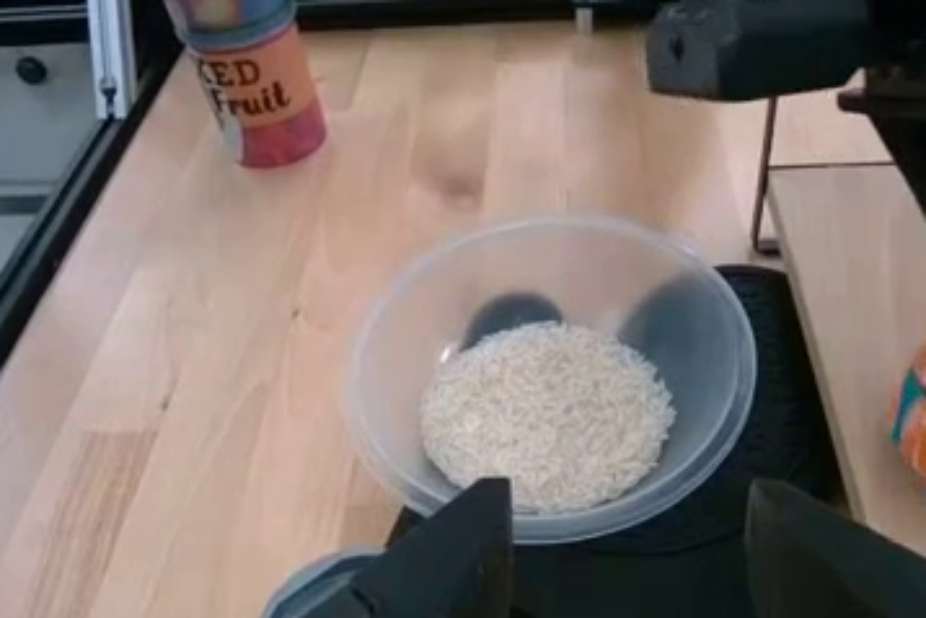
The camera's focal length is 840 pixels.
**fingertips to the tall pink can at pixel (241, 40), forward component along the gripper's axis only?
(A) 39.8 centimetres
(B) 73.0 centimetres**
A

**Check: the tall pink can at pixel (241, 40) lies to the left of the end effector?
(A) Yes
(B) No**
A

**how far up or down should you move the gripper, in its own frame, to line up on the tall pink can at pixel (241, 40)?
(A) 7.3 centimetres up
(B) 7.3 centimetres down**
A

